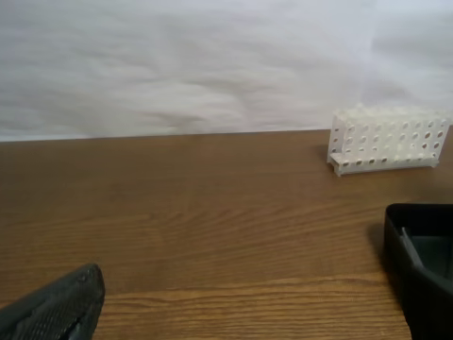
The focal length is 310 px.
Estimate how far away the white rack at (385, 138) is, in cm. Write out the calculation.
True size ≈ 18.5 cm
Opposite edges: (329, 142), (448, 130)
Apparent size = √((448 − 329)² + (142 − 130)²) = 120 px
Distance from the camera = focal length × true size / apparent size = 310 × 18.5 / 120 = 47.8 cm
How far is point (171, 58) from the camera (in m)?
0.550
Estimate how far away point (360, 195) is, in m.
0.439
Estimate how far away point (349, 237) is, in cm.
36.3
